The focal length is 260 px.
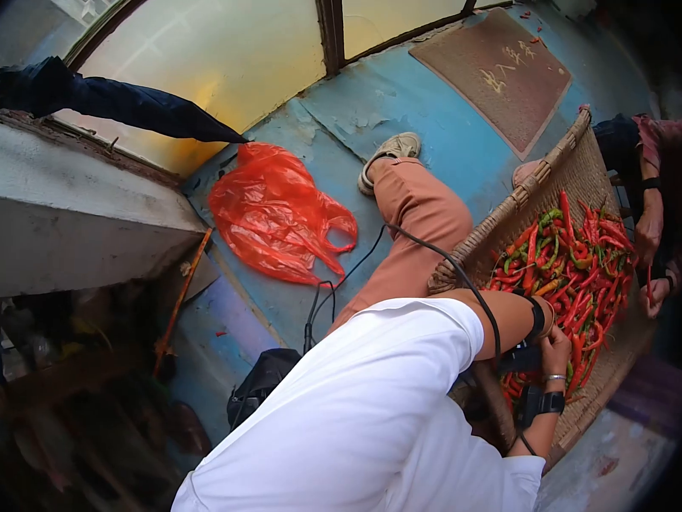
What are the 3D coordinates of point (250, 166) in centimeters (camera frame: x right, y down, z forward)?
(-25.5, -25.4, 68.4)

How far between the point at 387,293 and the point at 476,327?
0.509 ft

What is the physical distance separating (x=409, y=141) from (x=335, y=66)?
1.128 feet

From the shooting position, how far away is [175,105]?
0.378 meters

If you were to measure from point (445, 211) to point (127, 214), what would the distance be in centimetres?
56.0

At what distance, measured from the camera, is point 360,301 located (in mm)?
370

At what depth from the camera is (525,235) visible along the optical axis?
0.370 meters

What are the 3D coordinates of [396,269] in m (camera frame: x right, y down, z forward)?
(0.074, 0.018, 0.348)

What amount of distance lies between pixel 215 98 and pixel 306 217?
413 mm

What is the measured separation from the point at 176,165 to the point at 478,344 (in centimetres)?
84.2

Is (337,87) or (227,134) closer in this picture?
(227,134)

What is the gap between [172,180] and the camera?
0.646 meters

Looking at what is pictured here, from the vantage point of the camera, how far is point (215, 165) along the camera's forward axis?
728 mm

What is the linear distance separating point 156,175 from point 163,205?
10.1 cm

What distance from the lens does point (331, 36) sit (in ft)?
1.739

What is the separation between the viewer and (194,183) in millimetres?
724

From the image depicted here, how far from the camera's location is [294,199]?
0.706m

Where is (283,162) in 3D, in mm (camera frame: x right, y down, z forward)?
(-157, -259, 683)

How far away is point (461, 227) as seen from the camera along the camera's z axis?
1.003ft
